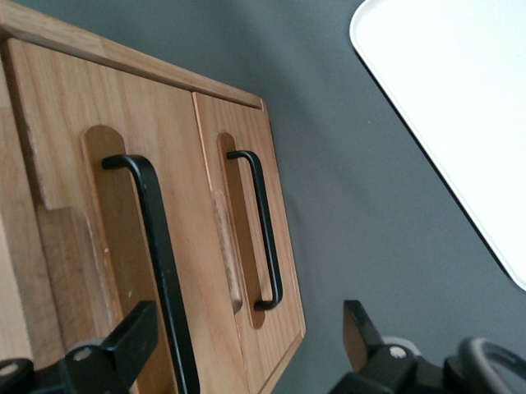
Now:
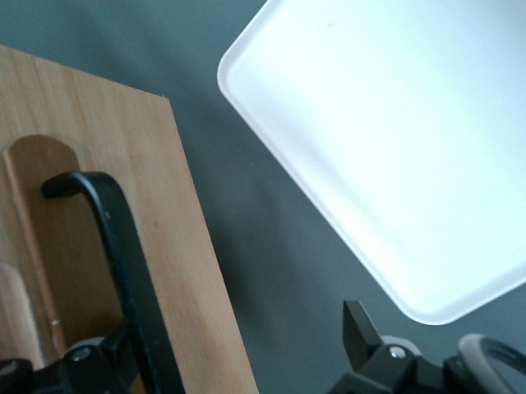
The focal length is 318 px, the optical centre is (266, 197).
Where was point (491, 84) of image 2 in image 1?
out of view
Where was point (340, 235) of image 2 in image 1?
[459, 204]
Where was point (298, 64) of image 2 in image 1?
[447, 23]
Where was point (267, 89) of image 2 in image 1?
[405, 47]
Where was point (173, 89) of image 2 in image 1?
[294, 37]
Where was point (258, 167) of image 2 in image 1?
[379, 127]
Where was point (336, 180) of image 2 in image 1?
[466, 148]
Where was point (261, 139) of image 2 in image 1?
[388, 99]
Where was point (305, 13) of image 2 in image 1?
out of view
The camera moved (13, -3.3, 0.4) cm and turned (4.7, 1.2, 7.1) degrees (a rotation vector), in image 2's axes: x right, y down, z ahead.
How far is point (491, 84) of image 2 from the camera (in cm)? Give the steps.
In image 1: out of view, so can't triangulate
Estimated depth ≈ 28.6 cm
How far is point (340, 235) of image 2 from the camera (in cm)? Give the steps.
In image 1: (459, 204)
Lens distortion: small
With the camera's turn undone = (459, 204) rotated by (-4.7, -1.2, -7.1) degrees = (451, 207)
Parallax in x = 451 - 340 = 111 px
Pixels from centre = 451 - 266 = 185 px
Depth = (focal length * move right - pixels from centre * move ahead) / parallax = (318 * 13 - 185 * 0.4) / 111 = (4134 - 74) / 111 = 4060 / 111 = 36.6 cm
